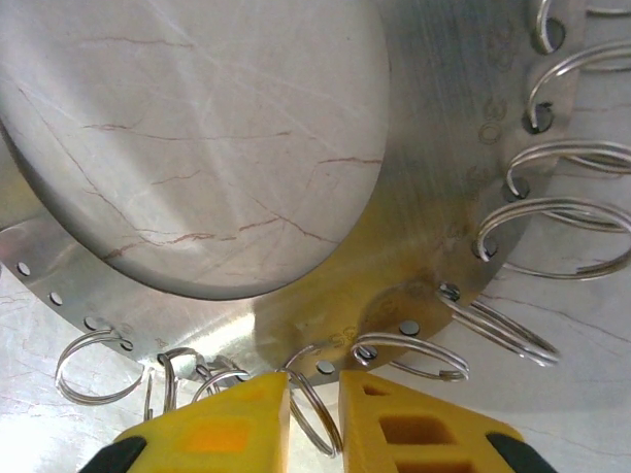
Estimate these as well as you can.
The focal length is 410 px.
[request] What's the depth to the spot at (465,423), in millimetres? Digits only.
[reply] 67
[request] Camera distance of the spot at (201,86), in millimetres? Digits only.
[reply] 77
[request] distance camera the spot at (168,157)
(in millimetres) Digits only.
[reply] 85
[request] Check: the spot at (280,240) nearer than 50 mm to camera?
[reply] No
[request] Looking at this photo, what's the depth of the spot at (226,173), in millimetres? Digits only.
[reply] 83
